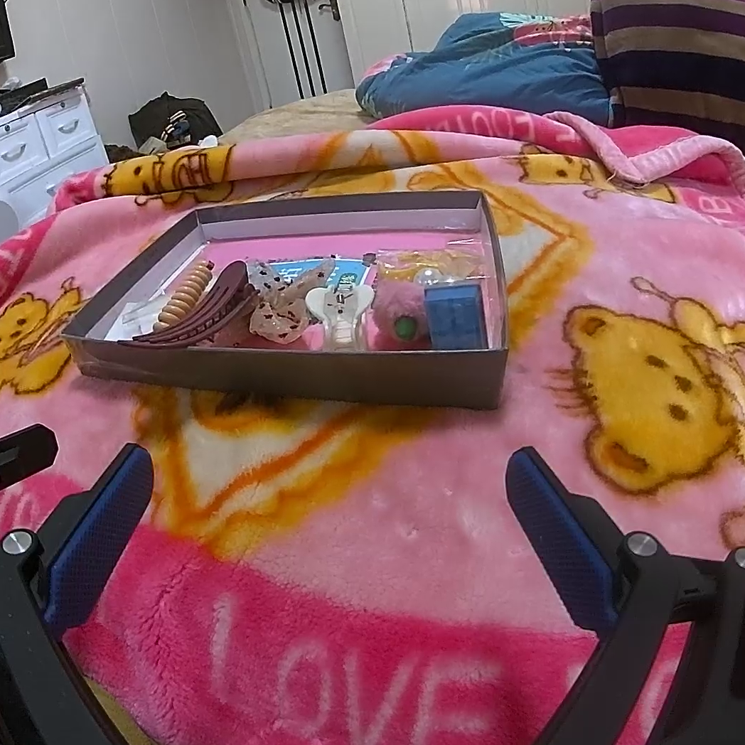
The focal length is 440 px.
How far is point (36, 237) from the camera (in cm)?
47.3
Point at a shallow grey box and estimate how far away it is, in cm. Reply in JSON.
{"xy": [397, 377], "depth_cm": 22.0}
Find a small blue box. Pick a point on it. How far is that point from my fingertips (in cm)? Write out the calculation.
Where the fingertips would meet: at (334, 450), depth: about 12.9 cm
Small blue box: at (457, 325), depth: about 22.9 cm
Ahead = object depth - fingertip depth = 22.9 - 12.9 = 10.0 cm
Right of the fingertips: about 6.7 cm
Down from the fingertips: about -3.9 cm
Straight-line distance = sqrt(ahead^2 + right^2 + down^2) = sqrt(10.0^2 + 6.7^2 + (-3.9)^2) = 12.7 cm
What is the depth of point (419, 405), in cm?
23.0
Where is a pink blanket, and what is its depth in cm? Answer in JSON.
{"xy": [330, 598], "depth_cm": 15.5}
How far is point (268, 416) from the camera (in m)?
0.242
